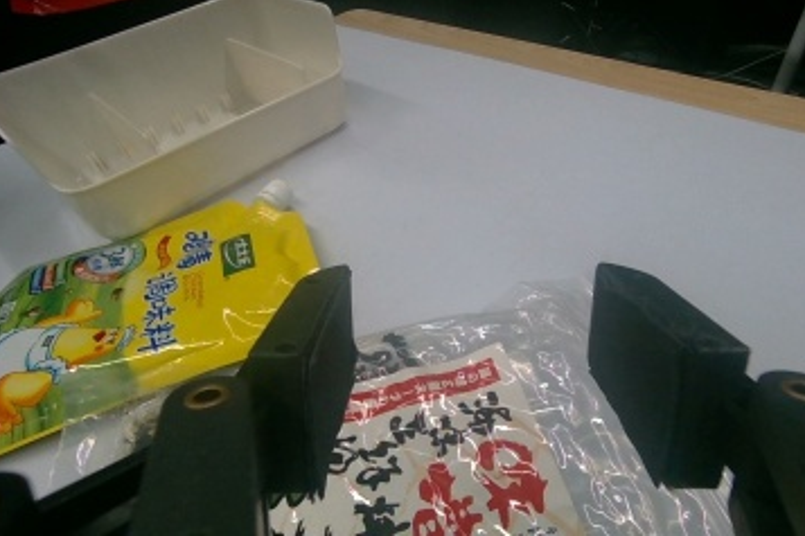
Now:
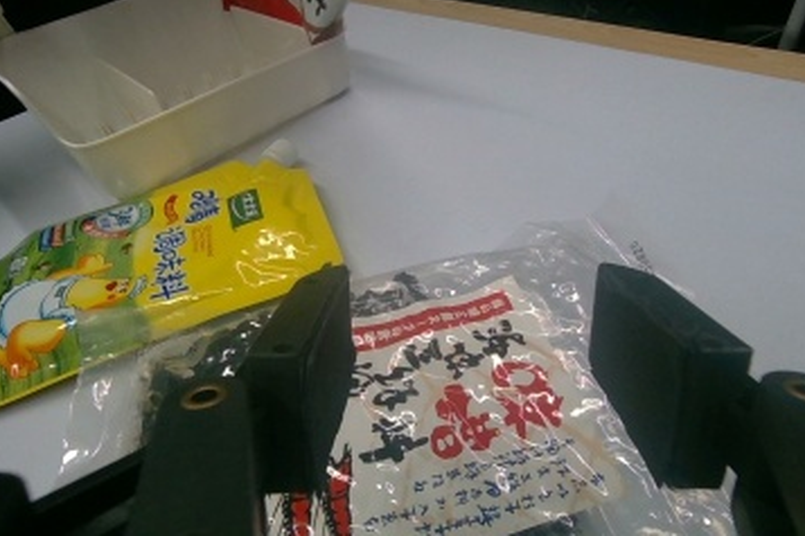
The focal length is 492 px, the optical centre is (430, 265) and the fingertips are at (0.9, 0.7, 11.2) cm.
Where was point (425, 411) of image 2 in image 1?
[408, 491]
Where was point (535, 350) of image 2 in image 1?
[521, 427]
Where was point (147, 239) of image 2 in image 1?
[138, 285]
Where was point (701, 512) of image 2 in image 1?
out of view
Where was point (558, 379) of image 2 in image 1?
[542, 460]
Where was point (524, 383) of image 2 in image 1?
[508, 464]
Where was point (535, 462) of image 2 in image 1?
out of view
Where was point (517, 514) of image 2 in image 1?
out of view
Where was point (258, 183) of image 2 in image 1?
[251, 227]
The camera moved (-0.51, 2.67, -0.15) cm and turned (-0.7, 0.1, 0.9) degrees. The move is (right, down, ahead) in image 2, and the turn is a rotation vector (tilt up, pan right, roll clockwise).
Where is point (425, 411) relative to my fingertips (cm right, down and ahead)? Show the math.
In image 1: (408, 491)
Lens distortion: small
Corrected for the turn = (408, 491) rotated by (0.7, -0.1, -0.9) degrees = (411, 484)
Disparity in y = 484 - 411 = 73 px
Pixels from centre = 484 - 265 = 219 px
Depth = (focal length * move down - pixels from centre * move ahead) / disparity = (492 * 2.67 - 219 * (-0.15)) / 73 = (1313.64 - (-32.85)) / 73 = 1346.49 / 73 = 18.4 cm
Right of the camera = (x - centre x) * depth / focal length = (425 - 430) * 18.4 / 492 = -0.2 cm
Down from the camera = (y - centre y) * depth / focal length = (411 - 265) * 18.4 / 492 = 5.5 cm
From the fingertips = (right, down, depth) - fingertips = (-0.2, 5.5, 18.4) - (0.9, 0.7, 11.2) = (-1.1, 4.8, 7.2) cm
Would closing now pinch that exact spot? no
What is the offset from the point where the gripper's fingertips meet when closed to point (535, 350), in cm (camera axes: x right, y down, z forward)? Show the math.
In image 1: (521, 427)
Lens distortion: small
Corrected for the turn = (521, 427) rotated by (0.7, -0.1, -0.9) degrees = (522, 419)
Disparity in y = 419 - 350 = 69 px
Pixels from centre = 419 - 265 = 154 px
Depth = (focal length * move down - pixels from centre * move ahead) / disparity = (492 * 2.67 - 154 * (-0.15)) / 69 = (1313.64 - (-23.1)) / 69 = 1336.74 / 69 = 19.4 cm
Right of the camera = (x - centre x) * depth / focal length = (535 - 430) * 19.4 / 492 = 4.1 cm
Down from the camera = (y - centre y) * depth / focal length = (350 - 265) * 19.4 / 492 = 3.4 cm
From the fingertips = (right, down, depth) - fingertips = (4.1, 3.4, 19.4) - (0.9, 0.7, 11.2) = (3.2, 2.7, 8.2) cm
Would closing now pinch that exact spot? no
